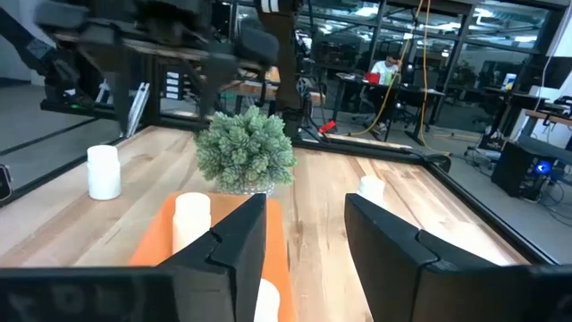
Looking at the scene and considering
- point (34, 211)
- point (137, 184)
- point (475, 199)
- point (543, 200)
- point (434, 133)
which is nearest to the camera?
point (34, 211)

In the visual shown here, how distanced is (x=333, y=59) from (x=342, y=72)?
220mm

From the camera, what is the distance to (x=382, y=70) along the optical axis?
3.721 metres

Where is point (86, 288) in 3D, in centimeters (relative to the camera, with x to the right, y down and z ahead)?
(-2.3, 1.5, 3.3)

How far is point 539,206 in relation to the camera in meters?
2.863

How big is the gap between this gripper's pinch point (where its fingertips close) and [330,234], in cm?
32.9

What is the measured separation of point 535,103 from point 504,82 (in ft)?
1.369

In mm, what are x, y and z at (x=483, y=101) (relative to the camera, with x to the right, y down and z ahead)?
(2968, -869, 4282)

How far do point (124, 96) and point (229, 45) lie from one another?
0.334ft

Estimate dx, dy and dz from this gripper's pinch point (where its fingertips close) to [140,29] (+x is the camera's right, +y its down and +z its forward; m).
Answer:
(-0.130, -0.128, 0.132)

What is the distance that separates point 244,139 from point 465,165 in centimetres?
410.7

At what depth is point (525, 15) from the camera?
4017mm

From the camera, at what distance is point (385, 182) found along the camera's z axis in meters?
0.635

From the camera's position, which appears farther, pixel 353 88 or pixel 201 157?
pixel 353 88

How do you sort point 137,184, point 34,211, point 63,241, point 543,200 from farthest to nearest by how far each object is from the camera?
point 543,200 → point 137,184 → point 34,211 → point 63,241

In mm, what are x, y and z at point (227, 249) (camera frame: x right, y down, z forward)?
(-13, 20, 65)

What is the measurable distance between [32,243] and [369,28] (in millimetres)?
4444

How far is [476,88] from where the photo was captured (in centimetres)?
424.3

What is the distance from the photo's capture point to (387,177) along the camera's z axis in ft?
2.179

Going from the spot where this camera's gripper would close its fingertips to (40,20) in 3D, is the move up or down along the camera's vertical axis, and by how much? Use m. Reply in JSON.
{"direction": "up", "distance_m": 0.119}

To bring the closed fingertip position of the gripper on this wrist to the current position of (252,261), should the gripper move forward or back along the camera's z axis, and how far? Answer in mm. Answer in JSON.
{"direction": "back", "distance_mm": 32}

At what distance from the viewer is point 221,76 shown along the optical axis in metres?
0.259

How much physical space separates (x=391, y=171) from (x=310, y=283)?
461mm

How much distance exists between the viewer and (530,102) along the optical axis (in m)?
3.458

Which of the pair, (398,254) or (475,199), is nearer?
(398,254)

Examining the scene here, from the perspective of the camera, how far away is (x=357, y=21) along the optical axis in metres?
4.033

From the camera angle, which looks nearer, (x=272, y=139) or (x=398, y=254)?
(x=398, y=254)
